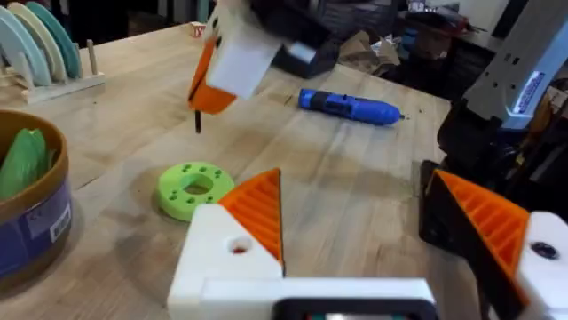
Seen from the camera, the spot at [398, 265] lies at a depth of 0.374 meters.
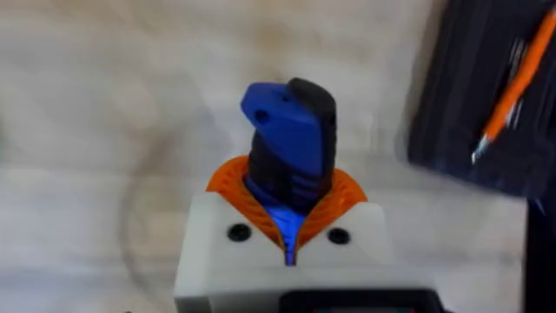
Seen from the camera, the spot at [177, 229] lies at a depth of 0.351 meters.
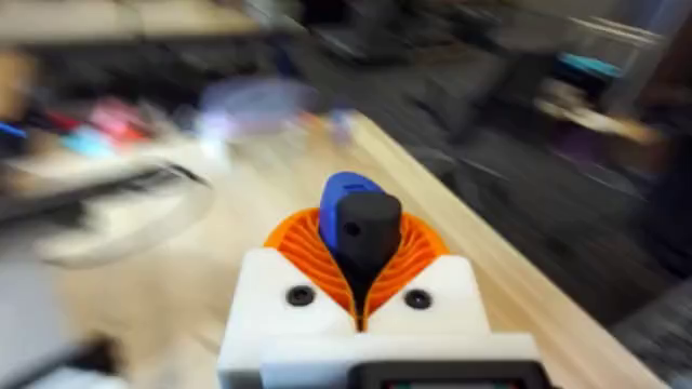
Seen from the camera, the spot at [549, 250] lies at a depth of 2.142 meters.
